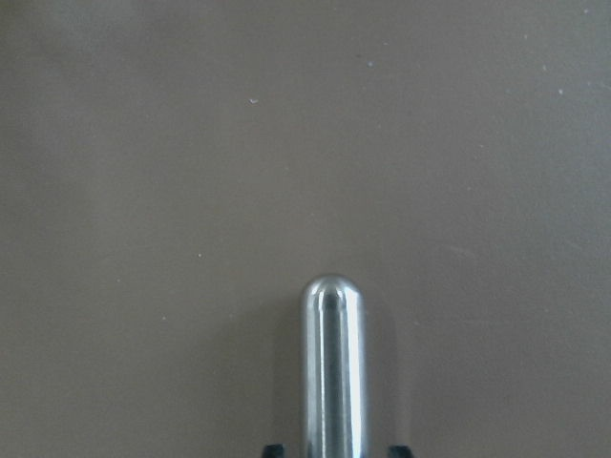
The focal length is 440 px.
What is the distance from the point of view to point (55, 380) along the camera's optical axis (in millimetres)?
177

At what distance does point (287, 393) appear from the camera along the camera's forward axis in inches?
6.76

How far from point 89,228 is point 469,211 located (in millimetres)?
155

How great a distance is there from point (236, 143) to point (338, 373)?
0.101m

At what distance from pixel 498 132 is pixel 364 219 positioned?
0.066 metres

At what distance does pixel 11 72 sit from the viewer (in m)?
0.195

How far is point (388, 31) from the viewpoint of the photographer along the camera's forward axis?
0.189 metres

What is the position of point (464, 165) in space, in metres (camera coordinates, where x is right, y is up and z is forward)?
(0.064, 0.027, 0.180)

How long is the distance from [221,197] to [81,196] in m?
0.059

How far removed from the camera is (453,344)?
17.1 cm

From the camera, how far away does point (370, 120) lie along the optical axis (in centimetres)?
18.4

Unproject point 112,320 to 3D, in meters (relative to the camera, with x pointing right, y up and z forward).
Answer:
(-0.078, -0.036, 0.179)

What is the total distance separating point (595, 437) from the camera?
6.48 inches

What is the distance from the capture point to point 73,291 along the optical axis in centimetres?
18.1

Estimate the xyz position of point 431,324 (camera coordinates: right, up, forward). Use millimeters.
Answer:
(49, -36, 173)

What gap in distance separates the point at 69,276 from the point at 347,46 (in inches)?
5.94

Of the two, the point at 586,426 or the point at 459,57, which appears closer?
the point at 586,426

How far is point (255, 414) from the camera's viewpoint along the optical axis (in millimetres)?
171

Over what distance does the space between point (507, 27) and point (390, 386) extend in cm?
15.6
